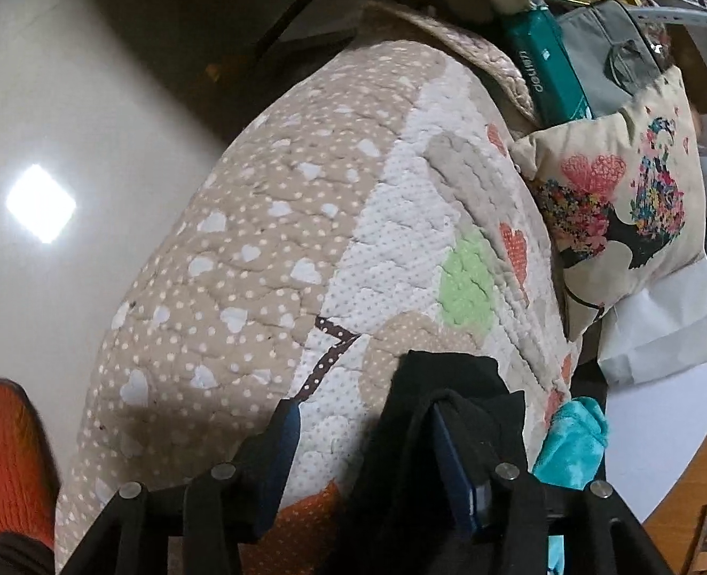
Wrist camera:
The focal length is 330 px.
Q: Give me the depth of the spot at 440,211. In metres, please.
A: 0.218 metres
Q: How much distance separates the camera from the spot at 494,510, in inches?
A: 2.4 inches
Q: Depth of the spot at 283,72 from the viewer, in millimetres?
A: 496 millimetres
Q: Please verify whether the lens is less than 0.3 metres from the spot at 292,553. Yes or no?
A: Yes
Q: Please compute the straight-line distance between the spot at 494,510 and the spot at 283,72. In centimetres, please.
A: 64.5 centimetres
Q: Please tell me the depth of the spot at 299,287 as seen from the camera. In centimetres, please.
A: 15.5 centimetres
